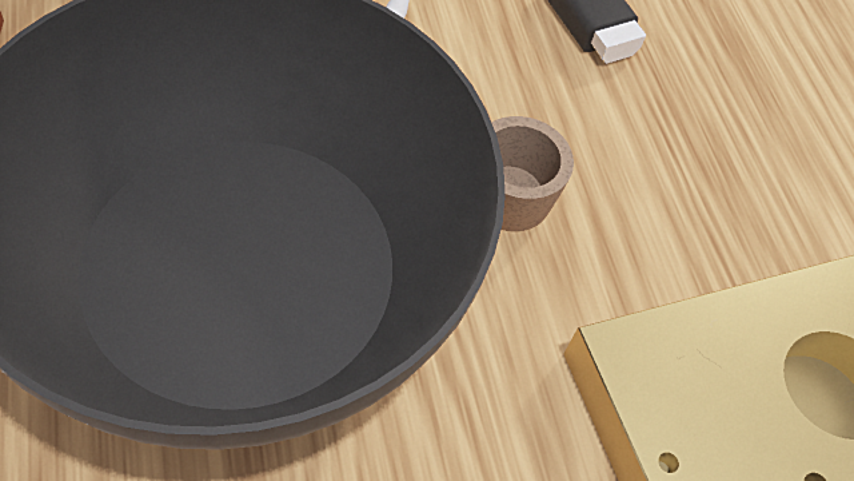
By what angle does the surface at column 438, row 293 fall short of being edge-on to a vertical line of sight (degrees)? 31°
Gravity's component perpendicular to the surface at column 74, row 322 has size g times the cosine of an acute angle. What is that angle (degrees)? 48°
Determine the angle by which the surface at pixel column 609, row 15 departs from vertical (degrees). 89°
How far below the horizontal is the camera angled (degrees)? 57°
